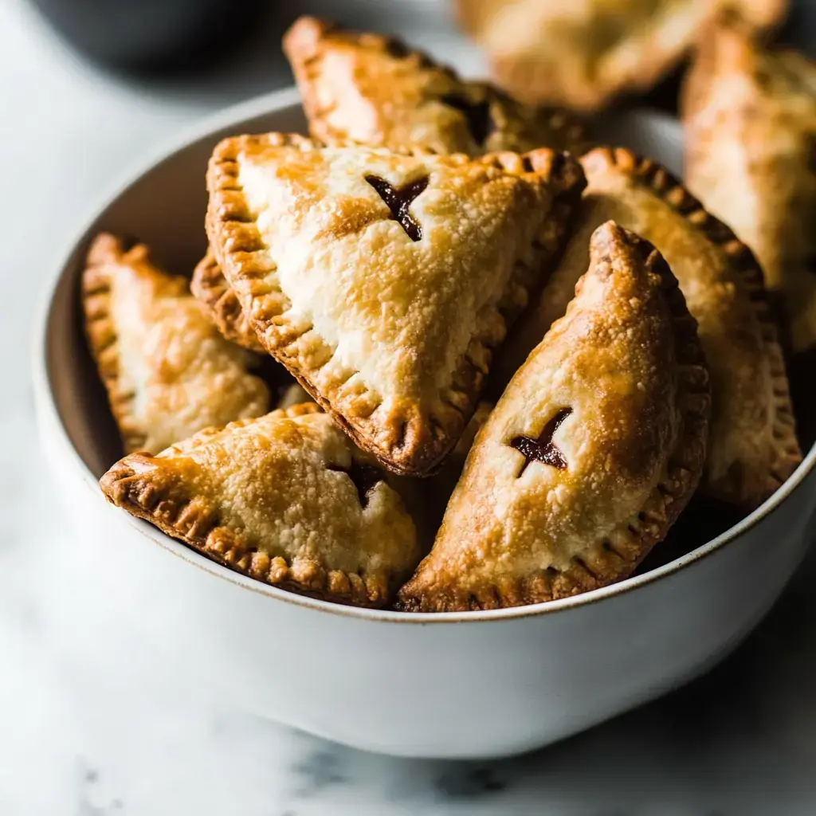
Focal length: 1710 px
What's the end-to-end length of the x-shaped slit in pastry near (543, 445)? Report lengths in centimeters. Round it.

2

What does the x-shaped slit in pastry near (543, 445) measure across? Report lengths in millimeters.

14

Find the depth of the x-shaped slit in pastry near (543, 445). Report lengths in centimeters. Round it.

41

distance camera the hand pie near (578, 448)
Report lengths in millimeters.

406

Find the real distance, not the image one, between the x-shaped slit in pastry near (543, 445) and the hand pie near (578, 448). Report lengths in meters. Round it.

0.01

